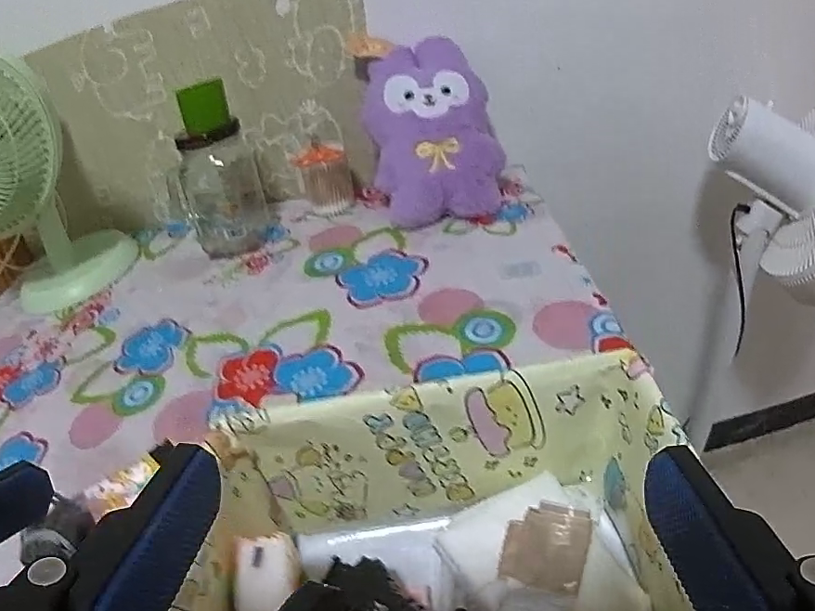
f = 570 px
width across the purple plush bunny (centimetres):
12.5
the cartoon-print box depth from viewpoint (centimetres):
25.5
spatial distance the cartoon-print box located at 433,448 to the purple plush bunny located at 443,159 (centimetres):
37.9
